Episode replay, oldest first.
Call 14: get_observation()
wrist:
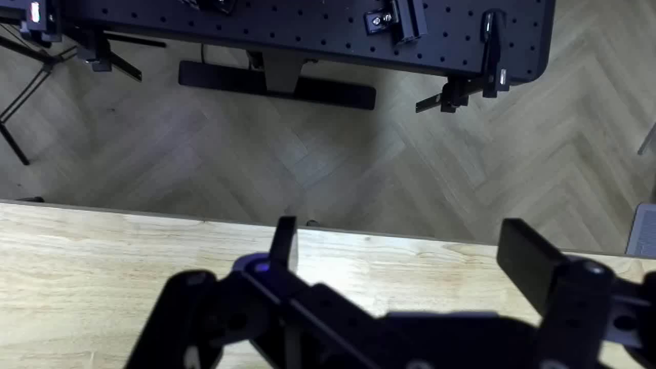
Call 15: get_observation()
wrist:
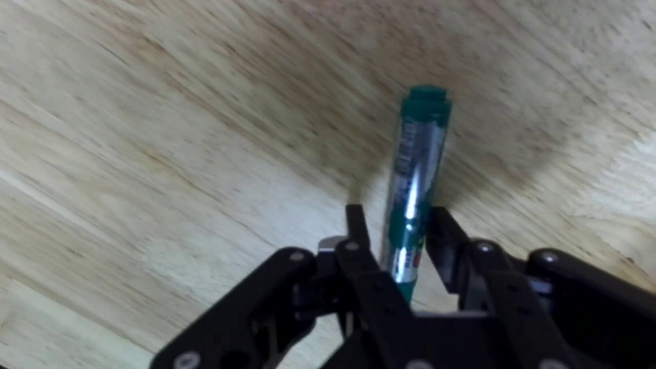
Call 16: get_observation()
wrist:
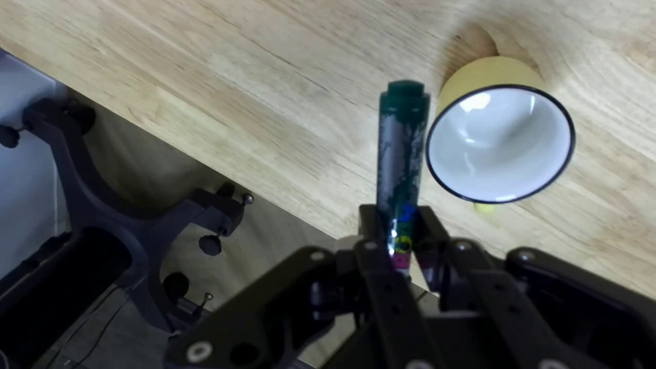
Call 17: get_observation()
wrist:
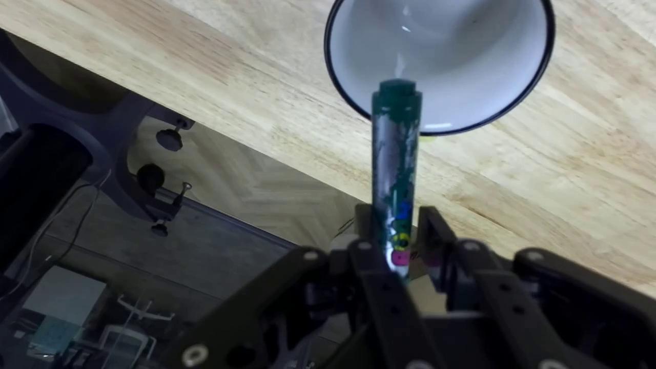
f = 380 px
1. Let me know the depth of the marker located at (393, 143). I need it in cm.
Approx. 14.0 centimeters.
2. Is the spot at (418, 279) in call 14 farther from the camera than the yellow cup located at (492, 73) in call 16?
Yes.
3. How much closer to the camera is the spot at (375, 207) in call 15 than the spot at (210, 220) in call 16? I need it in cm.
107.8 centimeters.
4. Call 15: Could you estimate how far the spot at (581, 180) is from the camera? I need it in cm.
Approx. 16.6 centimeters.
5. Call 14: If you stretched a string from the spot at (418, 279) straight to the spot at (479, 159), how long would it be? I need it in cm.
Approx. 93.6 centimeters.
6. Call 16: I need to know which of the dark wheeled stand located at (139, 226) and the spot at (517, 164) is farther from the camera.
The dark wheeled stand located at (139, 226).
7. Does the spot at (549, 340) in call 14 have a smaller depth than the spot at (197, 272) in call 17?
Yes.
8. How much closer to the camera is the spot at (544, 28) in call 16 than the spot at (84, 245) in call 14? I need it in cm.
20.3 centimeters.
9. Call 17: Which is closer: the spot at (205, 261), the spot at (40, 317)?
The spot at (205, 261).
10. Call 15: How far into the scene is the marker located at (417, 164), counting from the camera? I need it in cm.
Approx. 14.9 centimeters.
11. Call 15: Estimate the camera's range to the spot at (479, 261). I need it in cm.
Approx. 11.7 centimeters.
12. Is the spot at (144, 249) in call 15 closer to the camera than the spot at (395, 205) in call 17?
No.
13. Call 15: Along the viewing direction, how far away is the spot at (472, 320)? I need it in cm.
Approx. 9.5 centimeters.
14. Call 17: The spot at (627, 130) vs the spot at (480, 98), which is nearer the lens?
The spot at (480, 98).
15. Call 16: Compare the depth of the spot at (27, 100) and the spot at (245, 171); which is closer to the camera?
The spot at (245, 171).
